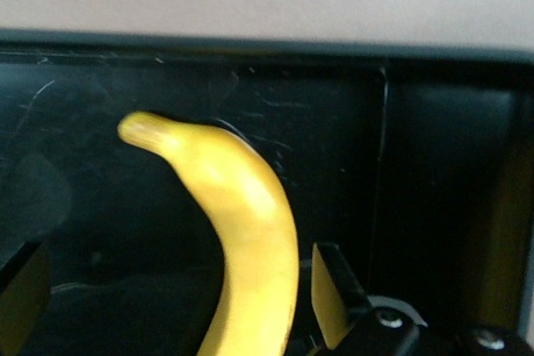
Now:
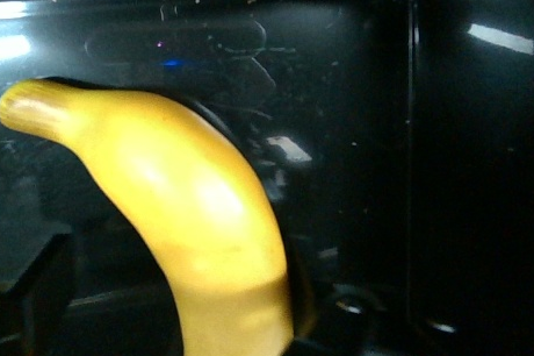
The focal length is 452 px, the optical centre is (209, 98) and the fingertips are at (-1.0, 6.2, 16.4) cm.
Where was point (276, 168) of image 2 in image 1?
[291, 181]
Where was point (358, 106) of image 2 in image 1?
[347, 146]
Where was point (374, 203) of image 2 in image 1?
[352, 210]
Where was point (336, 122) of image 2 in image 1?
[332, 155]
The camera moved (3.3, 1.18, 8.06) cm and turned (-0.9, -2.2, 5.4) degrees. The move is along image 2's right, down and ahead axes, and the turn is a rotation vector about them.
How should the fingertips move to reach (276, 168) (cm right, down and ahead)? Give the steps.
Match in image 1: (291, 181)
Lens distortion: small
Corrected for the turn = (291, 181) rotated by (0.9, 2.2, -5.4) degrees = (316, 165)
Shift in x = 316 - 276 = 40 px
Pixels from centre = 316 - 209 = 107 px
Depth = (focal length * move right - pixels from centre * move ahead) / shift = (452 * 3.3 - 107 * 8.06) / 40 = (1491.6 - 862.42) / 40 = 629.18 / 40 = 15.7 cm
Right of the camera = (x - centre x) * depth / focal length = (276 - 209) * 15.7 / 452 = 2.3 cm
Down from the camera = (y - centre y) * depth / focal length = (168 - 98) * 15.7 / 452 = 2.4 cm
Offset = (right, down, depth) - fingertips = (2.3, 2.4, 15.7) - (-1.0, 6.2, 16.4) = (3.3, -3.8, -0.7) cm
Between the fingers? no
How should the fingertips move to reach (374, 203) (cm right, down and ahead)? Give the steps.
Match in image 1: (352, 210)
Lens distortion: small, but the point shifts too little to triangulate reliably
Depth by eye: about 16.1 cm
Right of the camera = (x - centre x) * depth / focal length = (374 - 209) * 16.1 / 452 = 5.9 cm
Down from the camera = (y - centre y) * depth / focal length = (203 - 98) * 16.1 / 452 = 3.7 cm
Offset = (right, down, depth) - fingertips = (5.9, 3.7, 16.1) - (-1.0, 6.2, 16.4) = (6.9, -2.5, -0.3) cm
Between the fingers? no
